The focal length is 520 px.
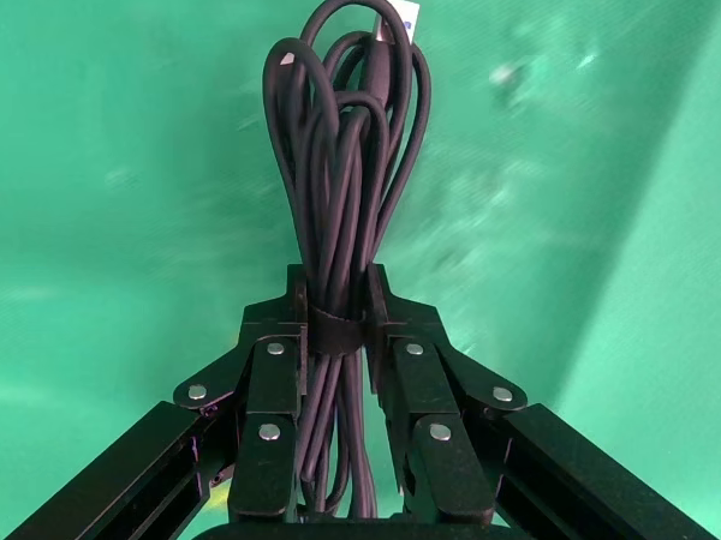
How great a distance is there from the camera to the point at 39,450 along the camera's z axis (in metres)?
0.18

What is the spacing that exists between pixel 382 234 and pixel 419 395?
0.220ft

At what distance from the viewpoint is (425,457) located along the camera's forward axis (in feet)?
0.29

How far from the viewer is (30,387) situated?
17.8 centimetres

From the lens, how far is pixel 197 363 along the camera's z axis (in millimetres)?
180

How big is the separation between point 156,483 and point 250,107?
0.12 metres

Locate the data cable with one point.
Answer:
(344, 133)

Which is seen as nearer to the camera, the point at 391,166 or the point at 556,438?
the point at 556,438

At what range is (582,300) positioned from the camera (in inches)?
7.15

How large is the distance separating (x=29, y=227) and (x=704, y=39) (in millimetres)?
220

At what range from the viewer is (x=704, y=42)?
166 millimetres

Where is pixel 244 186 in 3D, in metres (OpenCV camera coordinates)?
(-0.038, -0.027, 0.167)

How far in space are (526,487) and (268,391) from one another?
0.173ft

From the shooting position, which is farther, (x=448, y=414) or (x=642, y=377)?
(x=642, y=377)

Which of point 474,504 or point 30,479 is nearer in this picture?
point 474,504

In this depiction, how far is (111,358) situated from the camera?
0.18 meters

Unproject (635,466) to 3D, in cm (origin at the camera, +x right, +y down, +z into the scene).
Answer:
(9.8, 7.1, 19.7)

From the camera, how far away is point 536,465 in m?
0.10
